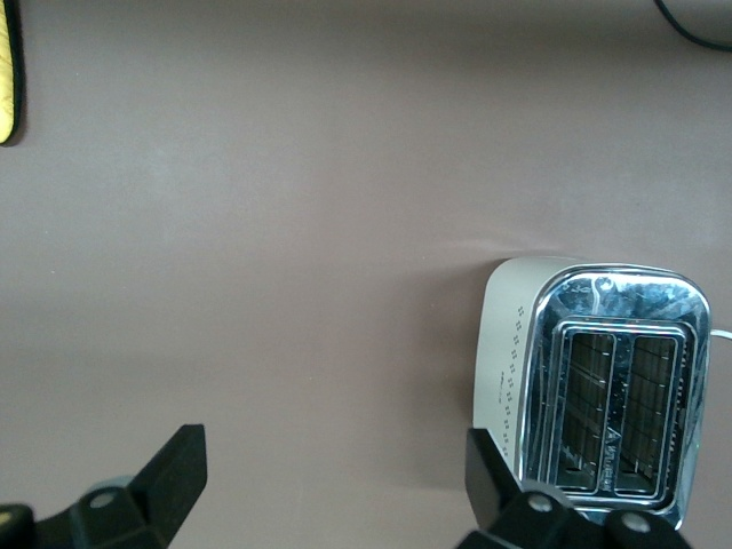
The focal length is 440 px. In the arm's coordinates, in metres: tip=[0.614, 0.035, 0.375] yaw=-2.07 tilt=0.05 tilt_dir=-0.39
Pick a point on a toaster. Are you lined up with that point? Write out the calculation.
Toaster: pixel (595, 378)
Where the gripper would land: (359, 306)
Offset right in the image ~ 0.207 m
Offset up in the image ~ -0.045 m
Image right, in the arm's axes = (cos(yaw), sin(yaw)) = (cos(-2.07), sin(-2.07)) = (-0.479, -0.878)
Image up, in the arm's axes = (-sin(yaw), cos(yaw)) = (0.878, -0.479)
Move = offset right * image right + offset up * image up = 0.207 * (-0.479, -0.878) + (-0.045) * (0.878, -0.479) = (-0.139, -0.160) m
Goal = tip + move = (0.614, 0.035) + (-0.139, -0.160) = (0.475, -0.125) m
Length of the move = sqrt((-0.139)**2 + (-0.160)**2) = 0.212 m
Lined up (within 0.02 m)? 0.212 >= 0.02, so no
